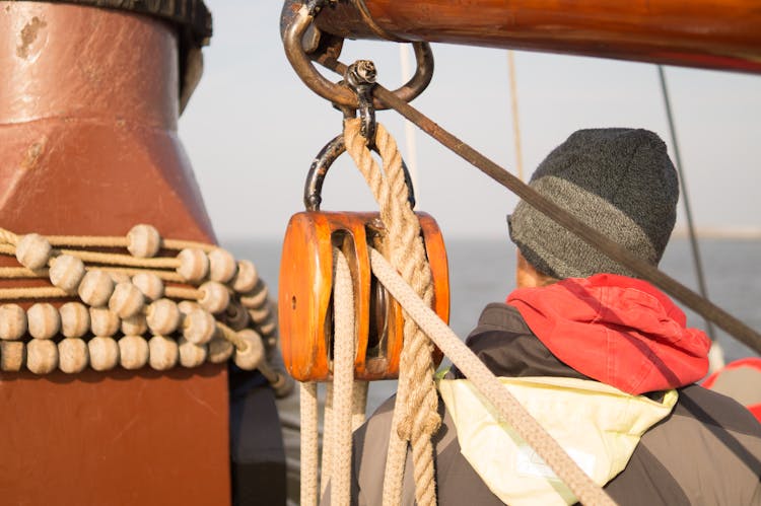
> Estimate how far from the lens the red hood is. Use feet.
5.1 feet.
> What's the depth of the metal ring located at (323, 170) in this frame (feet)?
5.3 feet.
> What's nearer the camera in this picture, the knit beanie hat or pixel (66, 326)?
The knit beanie hat.
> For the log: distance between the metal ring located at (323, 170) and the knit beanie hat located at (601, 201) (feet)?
1.2 feet.
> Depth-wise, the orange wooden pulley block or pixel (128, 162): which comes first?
The orange wooden pulley block.
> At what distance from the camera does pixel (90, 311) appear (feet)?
6.4 feet.
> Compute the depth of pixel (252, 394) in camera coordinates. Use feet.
7.2 feet.
